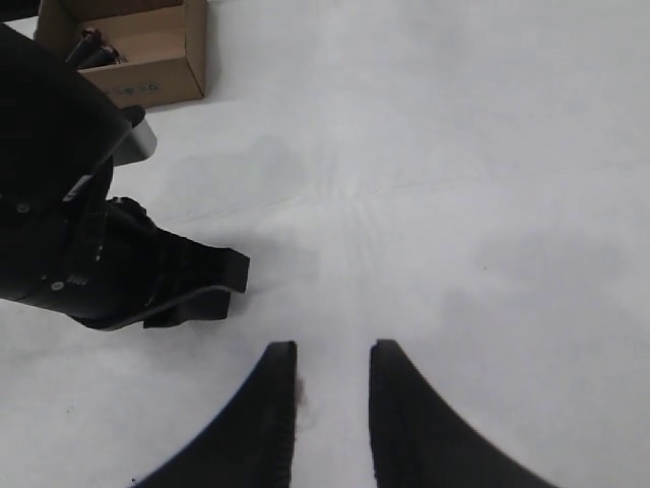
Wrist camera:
the surface at <210, 15> observed depth	51.4 centimetres
the surface at <119, 419> ↔ the surface at <186, 197> distance	17.1 centimetres
the surface at <447, 307> depth (from camera)	34.8 centimetres
Euclidean the surface at <614, 58>–the surface at <112, 402>	49.1 centimetres
camera proximity the surface at <186, 197> vs the surface at <112, 402>	The surface at <112, 402>
distance from camera to the surface at <614, 58>	44.3 centimetres
